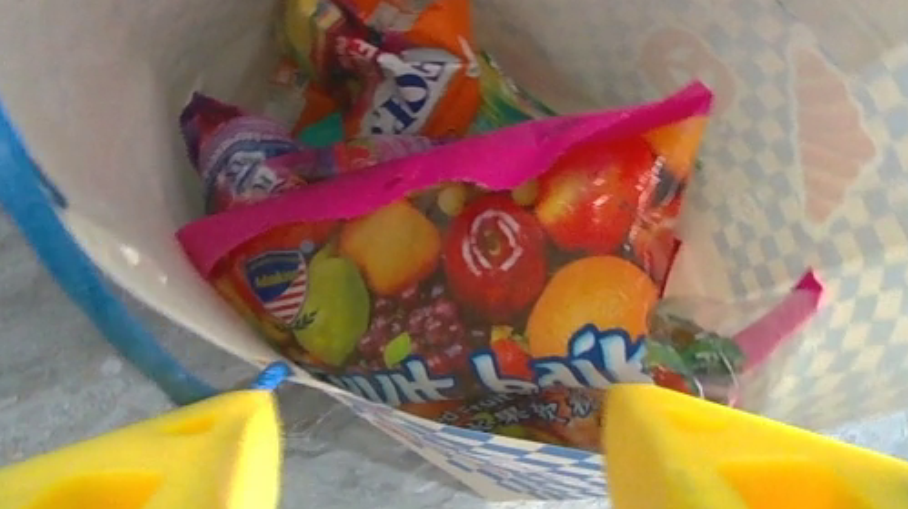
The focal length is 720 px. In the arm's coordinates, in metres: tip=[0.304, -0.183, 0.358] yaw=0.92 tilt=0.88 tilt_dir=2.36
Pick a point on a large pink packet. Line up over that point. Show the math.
Large pink packet: at (474, 266)
Where the gripper would land: (342, 465)
Offset right in the picture ≈ 0.033 m
Offset up in the picture ≈ 0.060 m
Picture right, in the arm's axes = (cos(yaw), sin(yaw)) = (cos(0.92), sin(0.92)) = (0.606, 0.796)
Picture up, in the arm's axes = (-sin(yaw), cos(yaw)) = (-0.796, 0.606)
Move = offset right · picture right + offset up · picture up = 0.033 · (0.606, 0.796) + 0.060 · (-0.796, 0.606) = (-0.028, 0.063) m
Target = tip + move = (0.304, -0.183) + (-0.028, 0.063) = (0.276, -0.120) m
Distance to move = √((-0.028)² + 0.063²) = 0.069 m
Already lined up (within 0.02 m)? 0.069 ≥ 0.02, so no
